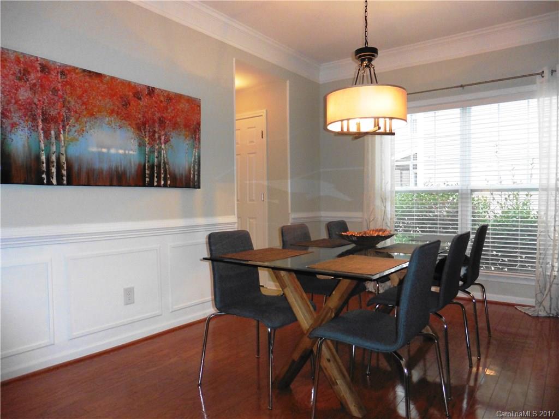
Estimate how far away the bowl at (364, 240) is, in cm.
258.1
